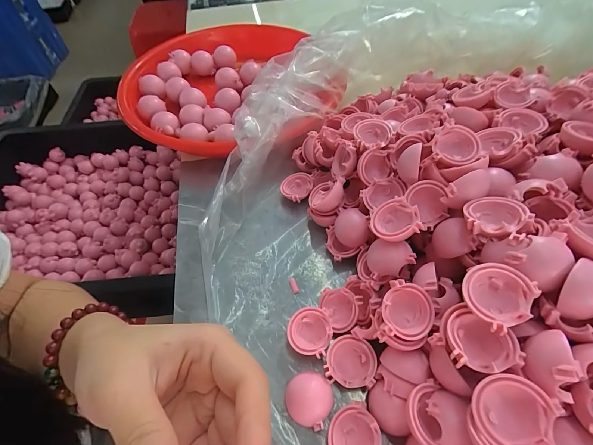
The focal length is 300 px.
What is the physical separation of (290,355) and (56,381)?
0.157 metres

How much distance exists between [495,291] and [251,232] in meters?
0.179

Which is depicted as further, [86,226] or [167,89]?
[86,226]

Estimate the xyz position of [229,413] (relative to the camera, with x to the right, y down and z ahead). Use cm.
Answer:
(-3.1, 8.8, 13.9)

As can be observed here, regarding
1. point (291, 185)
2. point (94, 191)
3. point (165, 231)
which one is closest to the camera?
point (291, 185)

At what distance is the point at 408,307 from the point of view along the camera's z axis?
173 mm

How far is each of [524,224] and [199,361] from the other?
0.180 metres

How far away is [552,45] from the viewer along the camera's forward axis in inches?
13.02

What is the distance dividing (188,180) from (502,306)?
26.9cm

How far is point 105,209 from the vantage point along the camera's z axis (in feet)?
1.871

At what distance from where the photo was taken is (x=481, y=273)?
0.488 feet

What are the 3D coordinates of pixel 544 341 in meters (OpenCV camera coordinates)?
(0.110, 0.053, 0.133)

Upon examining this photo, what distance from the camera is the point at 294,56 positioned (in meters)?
0.302

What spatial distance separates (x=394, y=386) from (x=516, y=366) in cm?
5.9

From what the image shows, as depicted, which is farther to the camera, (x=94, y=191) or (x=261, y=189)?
(x=94, y=191)

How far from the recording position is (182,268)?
0.239 meters

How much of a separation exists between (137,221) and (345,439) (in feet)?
1.785

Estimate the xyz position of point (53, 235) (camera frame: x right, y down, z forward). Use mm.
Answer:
(-444, 23, 548)

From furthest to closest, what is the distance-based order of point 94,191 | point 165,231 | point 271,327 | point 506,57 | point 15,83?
point 15,83 > point 94,191 > point 165,231 > point 506,57 > point 271,327

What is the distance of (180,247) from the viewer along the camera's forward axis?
0.249 metres

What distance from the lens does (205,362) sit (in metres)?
0.147

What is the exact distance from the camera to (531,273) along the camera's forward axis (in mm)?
145

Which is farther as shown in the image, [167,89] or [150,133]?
[167,89]
